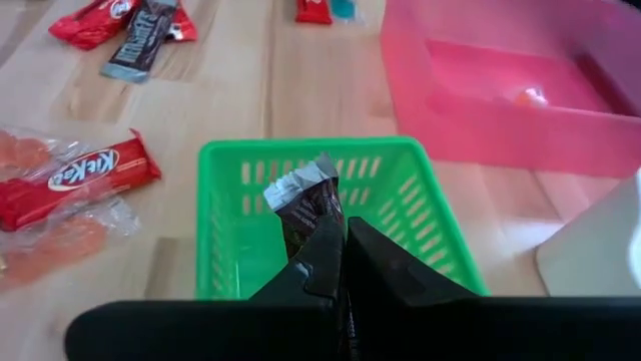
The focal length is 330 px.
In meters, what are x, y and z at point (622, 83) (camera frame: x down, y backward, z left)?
(-0.096, -0.324, -0.304)

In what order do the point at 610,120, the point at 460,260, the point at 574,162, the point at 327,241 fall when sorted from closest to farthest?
the point at 327,241 → the point at 460,260 → the point at 610,120 → the point at 574,162

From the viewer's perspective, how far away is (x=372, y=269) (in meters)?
0.075

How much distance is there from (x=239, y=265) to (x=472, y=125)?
17.0 cm

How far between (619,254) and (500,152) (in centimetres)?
10.3

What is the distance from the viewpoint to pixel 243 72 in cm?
26.8

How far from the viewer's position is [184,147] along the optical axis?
216 millimetres

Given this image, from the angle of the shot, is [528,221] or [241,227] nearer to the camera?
[241,227]

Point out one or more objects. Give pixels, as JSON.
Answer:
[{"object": "green slotted plastic bin", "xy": [225, 241]}]

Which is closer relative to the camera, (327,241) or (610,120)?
(327,241)

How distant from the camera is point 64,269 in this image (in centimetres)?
16.1

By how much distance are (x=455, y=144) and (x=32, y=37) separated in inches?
12.95

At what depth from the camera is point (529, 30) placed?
346 millimetres

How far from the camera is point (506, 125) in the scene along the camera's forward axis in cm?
21.5

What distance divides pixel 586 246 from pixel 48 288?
0.276 m

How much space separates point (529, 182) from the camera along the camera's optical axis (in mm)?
254

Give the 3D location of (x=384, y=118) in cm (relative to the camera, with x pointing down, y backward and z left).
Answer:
(-4.9, -26.6, -5.3)

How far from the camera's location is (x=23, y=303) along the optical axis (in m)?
0.150
